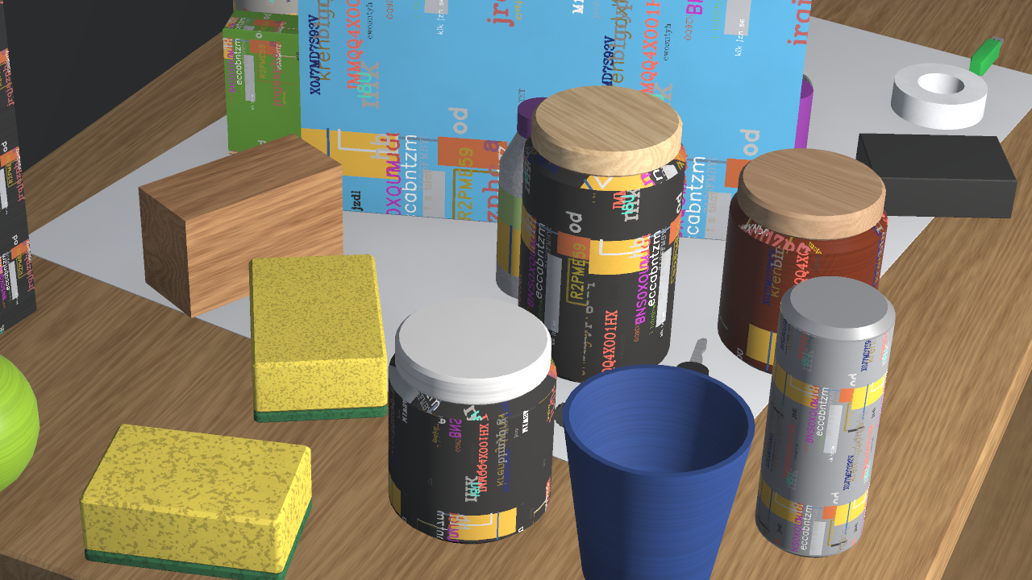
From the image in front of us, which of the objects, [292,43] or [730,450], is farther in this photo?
[292,43]

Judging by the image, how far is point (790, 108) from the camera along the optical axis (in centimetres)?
119.8

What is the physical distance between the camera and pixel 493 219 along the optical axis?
1258 mm

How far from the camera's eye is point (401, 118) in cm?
122.7

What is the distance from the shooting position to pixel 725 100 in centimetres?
120.0

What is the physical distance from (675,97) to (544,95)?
7.7cm

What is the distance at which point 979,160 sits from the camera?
129.1cm

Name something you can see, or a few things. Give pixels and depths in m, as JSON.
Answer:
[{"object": "sponge", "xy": [317, 338], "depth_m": 1.077}]

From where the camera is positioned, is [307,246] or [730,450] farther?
[307,246]

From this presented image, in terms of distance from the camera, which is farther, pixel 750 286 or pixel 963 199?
pixel 963 199

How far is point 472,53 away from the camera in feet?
3.94

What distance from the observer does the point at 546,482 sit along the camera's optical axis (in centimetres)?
100.1

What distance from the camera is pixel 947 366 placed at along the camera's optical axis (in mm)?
1143

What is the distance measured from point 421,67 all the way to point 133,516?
1.206ft

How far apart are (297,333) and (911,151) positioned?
44.1 centimetres

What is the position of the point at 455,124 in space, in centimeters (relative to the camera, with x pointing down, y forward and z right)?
(-9.9, 122.6, -3.6)

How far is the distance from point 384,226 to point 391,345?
0.13 metres

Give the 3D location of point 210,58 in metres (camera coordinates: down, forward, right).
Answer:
(-0.164, 1.443, -0.216)
